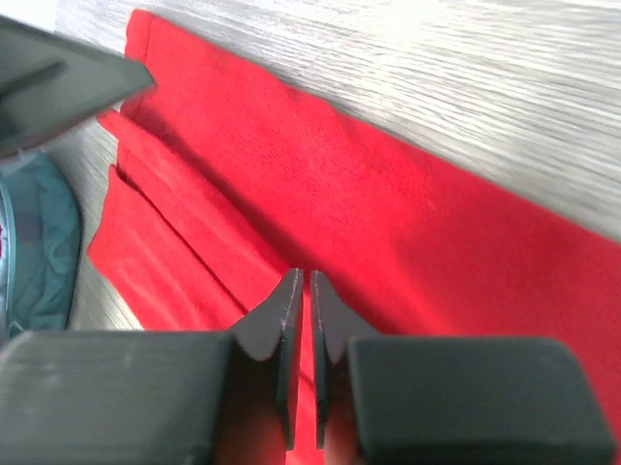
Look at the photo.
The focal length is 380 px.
Q1. Work out how far pixel (61,85) is from the camera's viewpoint. (Unit: centimeters)
A1. 16.6

Q2. Would you say the red cloth located at (388,212) is behind pixel (571,134), depth-wise, from the camera's view? Reply YES or NO.
A2. YES.

Q3. Does pixel (181,298) sit beyond the 10 centimeters mark from the camera? Reply YES or NO.
A3. YES.

Q4. If I'm looking through this camera, how far away is pixel (301,417) in centimeters?
A4. 22.4

Q5. what's the real distance pixel (61,85) to the red cloth located at (388,212)
(Unit: centimeters)
A5. 15.7

Q6. How far away does pixel (61,291) sit from the point where this was shot in centimeters?
A6. 44.3

Q7. In terms of distance from the camera, does pixel (47,153) exceed pixel (166,211)? Reply YES or NO.
A7. YES.

Q8. I want to know how far pixel (47,153) is from pixel (166,211). (Unit: centimeters)
A8. 30.8

